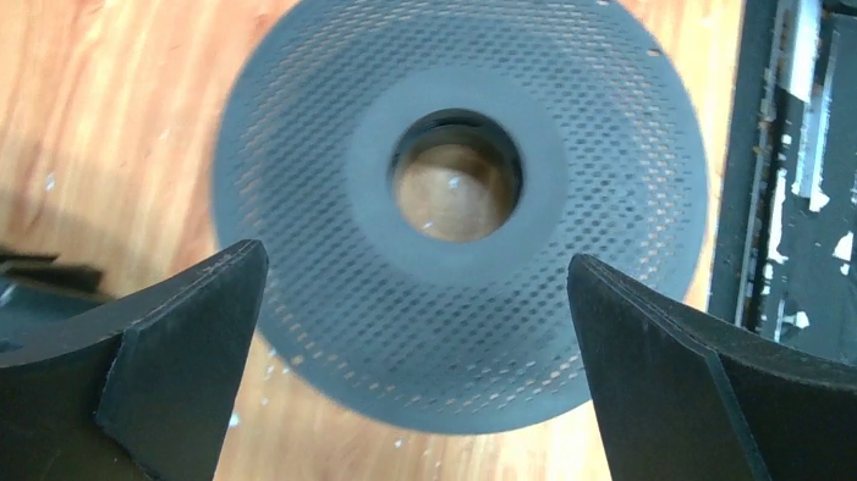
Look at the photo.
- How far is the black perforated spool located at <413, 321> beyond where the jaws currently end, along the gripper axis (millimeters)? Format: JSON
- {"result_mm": 11}
